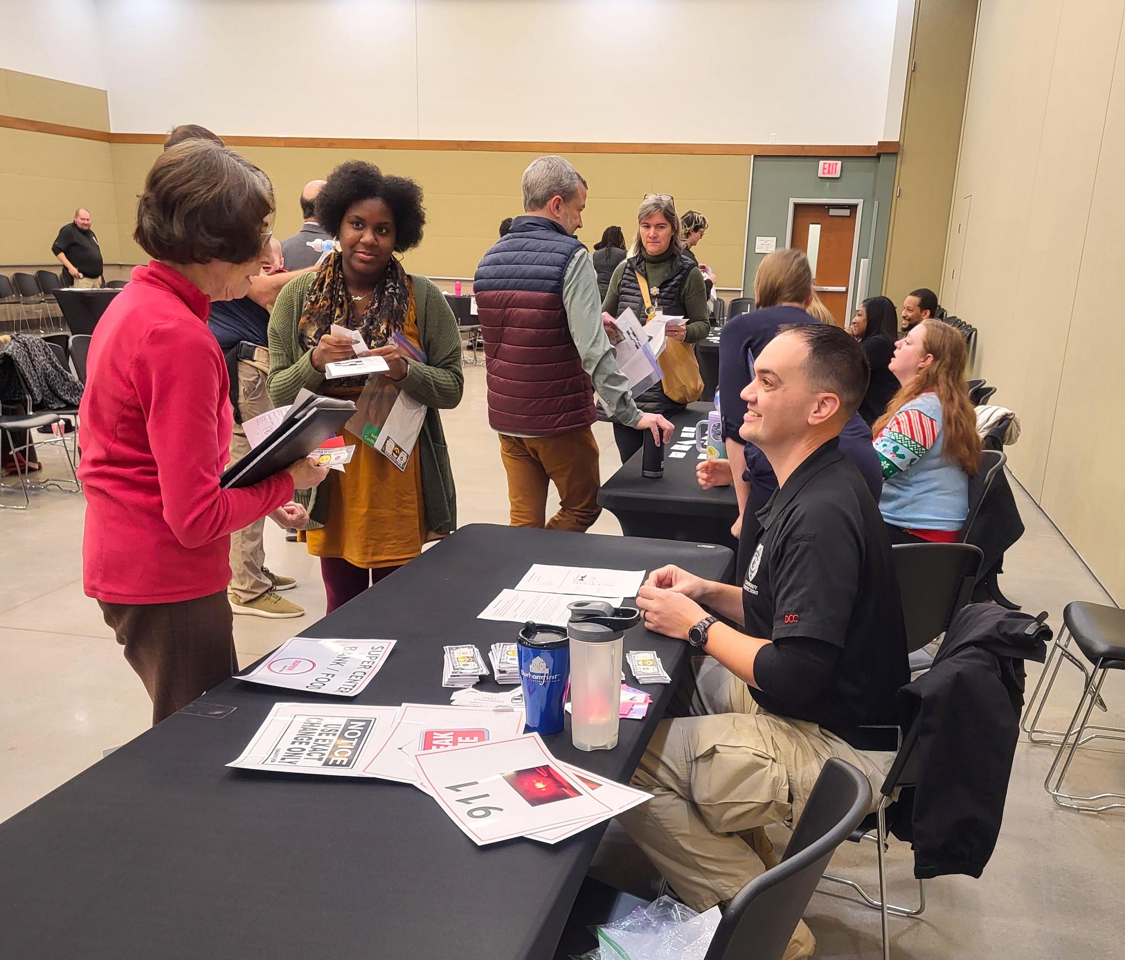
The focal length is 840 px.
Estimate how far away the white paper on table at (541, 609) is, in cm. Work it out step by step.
Opposite edges: (478, 617), (622, 598)
Real size ≈ 29.8 cm
Size in pixels = √((622 − 478)² + (617 − 598)²) = 145 px
Distance from the camera = focal length × real size / size in pixels = 840 × 29.8 / 145 = 172.6 cm
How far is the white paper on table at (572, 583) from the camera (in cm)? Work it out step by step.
Opposite edges: (522, 577), (641, 585)
Real size ≈ 26.8 cm
Size in pixels = √((641 − 522)² + (585 − 577)²) = 119 px
Distance from the camera = focal length × real size / size in pixels = 840 × 26.8 / 119 = 189.2 cm
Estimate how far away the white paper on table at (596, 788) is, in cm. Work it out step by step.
Opposite edges: (556, 762), (651, 797)
Real size ≈ 13.4 cm
Size in pixels = √((651 − 556)² + (797 − 762)²) = 101 px
Distance from the camera = focal length × real size / size in pixels = 840 × 13.4 / 101 = 111.4 cm
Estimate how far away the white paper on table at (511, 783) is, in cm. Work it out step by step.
Opposite edges: (415, 756), (607, 811)
Real size ≈ 26.7 cm
Size in pixels = √((607 − 415)² + (811 − 756)²) = 200 px
Distance from the camera = focal length × real size / size in pixels = 840 × 26.7 / 200 = 112.1 cm
